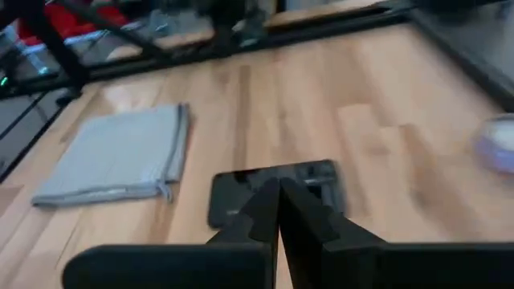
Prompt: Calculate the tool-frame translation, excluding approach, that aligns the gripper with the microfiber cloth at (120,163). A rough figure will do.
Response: The in-plane displacement from the gripper axis to the microfiber cloth at (120,163) amounts to 202 millimetres to the left and 100 millimetres down.

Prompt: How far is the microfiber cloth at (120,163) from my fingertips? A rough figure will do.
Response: The distance from the fingertips to the microfiber cloth at (120,163) is 332 millimetres.

